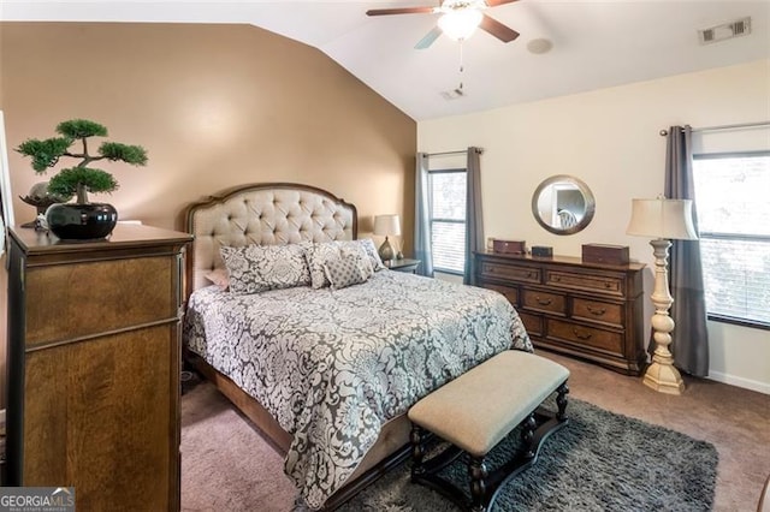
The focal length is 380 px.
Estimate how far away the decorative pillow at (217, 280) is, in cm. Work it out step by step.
Endpoints: (205, 272), (229, 287)
Physical size ≈ 22.9 cm
Size in the image = sqrt((229 - 205)^2 + (287 - 272)^2) = 28 px
Distance = focal length * physical size / size in the image = 380 * 22.9 / 28 = 310.8 cm
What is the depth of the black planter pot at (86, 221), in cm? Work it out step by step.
Endpoints: (46, 222), (117, 220)
Physical size ≈ 23.0 cm
Size in the image = sqrt((117 - 46)^2 + (222 - 220)^2) = 71 px
Distance = focal length * physical size / size in the image = 380 * 23.0 / 71 = 123.1 cm
